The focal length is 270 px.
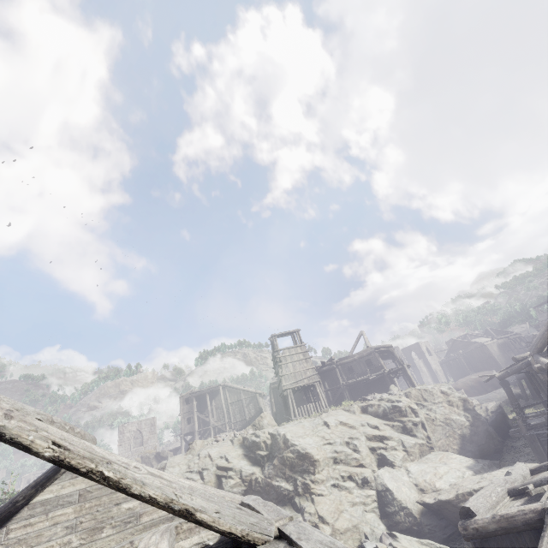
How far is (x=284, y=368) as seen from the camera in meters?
26.9

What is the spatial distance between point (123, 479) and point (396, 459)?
1721 centimetres

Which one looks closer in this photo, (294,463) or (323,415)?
(294,463)

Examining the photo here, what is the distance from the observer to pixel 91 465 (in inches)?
169

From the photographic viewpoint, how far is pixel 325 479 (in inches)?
568

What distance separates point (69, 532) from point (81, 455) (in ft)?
16.7

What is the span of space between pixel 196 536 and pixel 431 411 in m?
19.8

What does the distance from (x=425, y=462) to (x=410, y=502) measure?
4450 mm

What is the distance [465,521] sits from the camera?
25.5 feet

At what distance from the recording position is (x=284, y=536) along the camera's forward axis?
4266mm

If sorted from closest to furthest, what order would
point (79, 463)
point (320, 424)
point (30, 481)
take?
point (79, 463) < point (320, 424) < point (30, 481)

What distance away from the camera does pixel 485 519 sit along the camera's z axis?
736 cm

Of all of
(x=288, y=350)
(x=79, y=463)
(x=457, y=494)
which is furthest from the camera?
(x=288, y=350)

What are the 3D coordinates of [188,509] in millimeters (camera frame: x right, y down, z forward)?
(-1332, 3689, 4285)

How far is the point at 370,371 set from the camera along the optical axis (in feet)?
106

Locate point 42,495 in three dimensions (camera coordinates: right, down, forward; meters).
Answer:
(-6.19, 5.91, 7.32)

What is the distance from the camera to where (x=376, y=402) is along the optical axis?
68.0 ft

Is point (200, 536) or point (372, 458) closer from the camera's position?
point (200, 536)

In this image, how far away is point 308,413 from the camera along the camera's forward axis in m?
24.7

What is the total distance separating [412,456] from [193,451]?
14.0m

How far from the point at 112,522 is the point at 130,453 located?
50.2 metres

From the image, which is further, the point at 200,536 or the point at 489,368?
the point at 489,368

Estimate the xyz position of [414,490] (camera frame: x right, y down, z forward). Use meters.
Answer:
(7.25, 11.12, 14.09)
